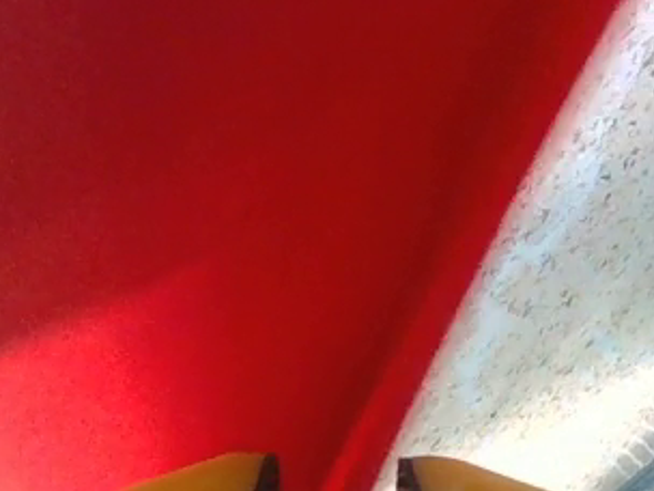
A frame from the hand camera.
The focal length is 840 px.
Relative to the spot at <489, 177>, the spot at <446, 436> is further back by 2.5 inches.
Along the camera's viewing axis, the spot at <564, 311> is 9.0 inches out.
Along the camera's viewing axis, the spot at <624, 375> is 12.5 inches out.
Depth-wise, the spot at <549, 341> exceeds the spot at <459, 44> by 4.3 inches.
